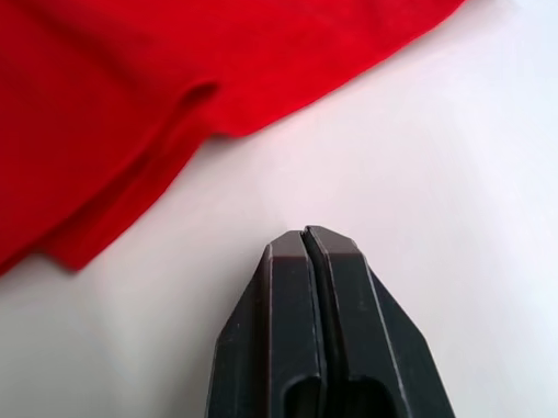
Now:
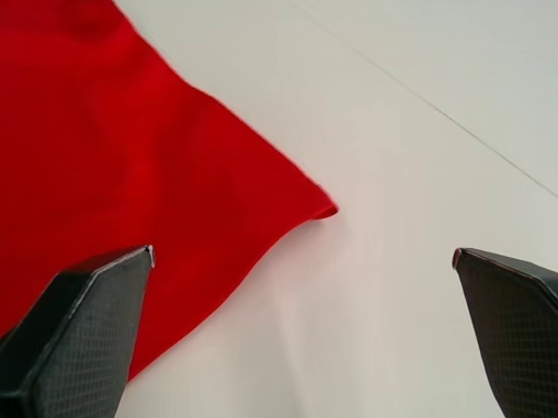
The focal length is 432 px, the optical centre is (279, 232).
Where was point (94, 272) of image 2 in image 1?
on the gripper
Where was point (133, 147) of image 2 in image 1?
out of view
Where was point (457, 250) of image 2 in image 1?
on the gripper
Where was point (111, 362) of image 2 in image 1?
on the gripper
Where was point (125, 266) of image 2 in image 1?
on the gripper
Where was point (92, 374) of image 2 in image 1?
on the gripper
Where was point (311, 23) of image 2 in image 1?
out of view
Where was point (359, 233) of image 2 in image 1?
[465, 53]
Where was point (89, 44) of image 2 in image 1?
out of view
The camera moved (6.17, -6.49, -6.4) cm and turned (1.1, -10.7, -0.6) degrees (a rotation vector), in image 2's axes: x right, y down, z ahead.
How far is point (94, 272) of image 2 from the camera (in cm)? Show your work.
Match in image 1: it moves with the camera, so can't triangulate
Depth ≈ 7.1 cm
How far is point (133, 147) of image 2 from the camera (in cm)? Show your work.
Match in image 1: out of view, so can't triangulate
Depth ≈ 22.1 cm
